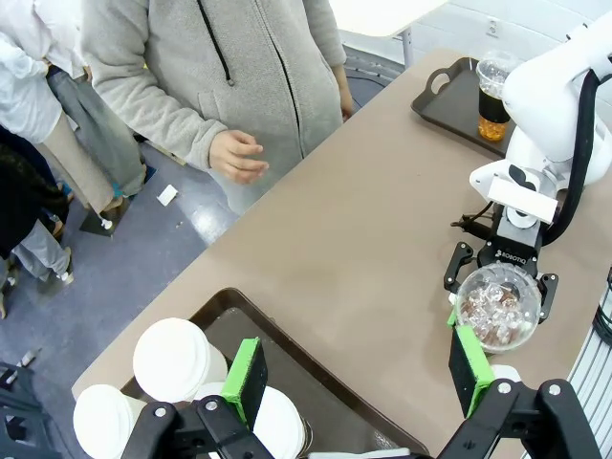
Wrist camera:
How do pixel 32,81 and pixel 222,360 compare, which is closer to the camera? Tell me briefly. It looks like pixel 222,360 is nearer.
i need the depth for pixel 478,139
Tell me briefly. 0.580 metres.
Measure pixel 478,139 to pixel 313,250, straight line. Tell me briefly. ~0.374 metres
